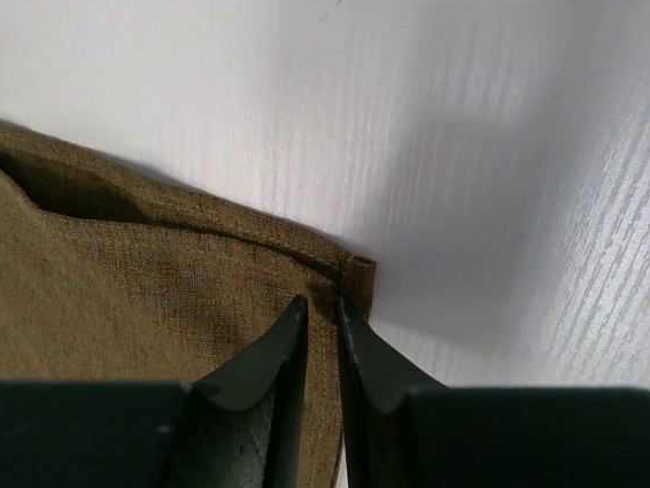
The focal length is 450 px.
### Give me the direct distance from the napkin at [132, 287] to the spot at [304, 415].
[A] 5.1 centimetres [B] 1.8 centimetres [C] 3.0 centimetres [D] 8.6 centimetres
[D] 8.6 centimetres

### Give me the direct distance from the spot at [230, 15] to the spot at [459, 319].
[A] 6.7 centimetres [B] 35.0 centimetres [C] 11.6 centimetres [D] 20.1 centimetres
[C] 11.6 centimetres

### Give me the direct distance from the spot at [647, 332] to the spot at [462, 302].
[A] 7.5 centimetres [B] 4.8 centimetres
[B] 4.8 centimetres

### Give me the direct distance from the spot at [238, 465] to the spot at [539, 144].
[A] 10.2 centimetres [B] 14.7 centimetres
[A] 10.2 centimetres

